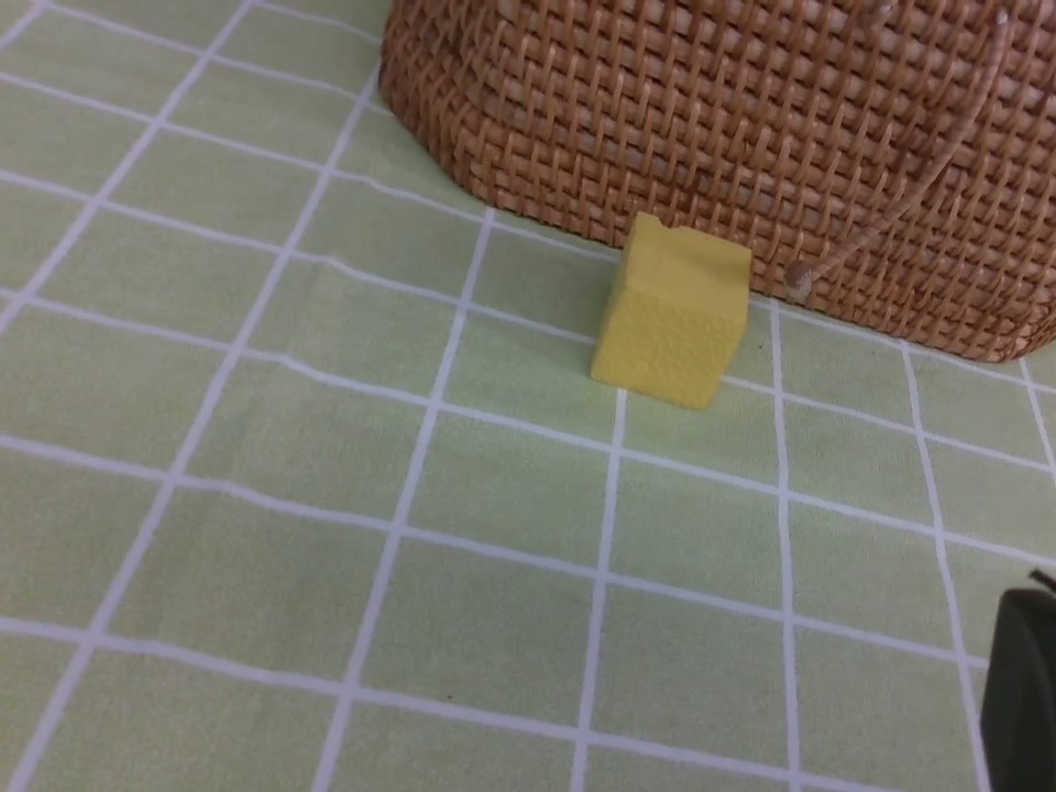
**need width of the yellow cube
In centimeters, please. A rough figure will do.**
4 centimetres

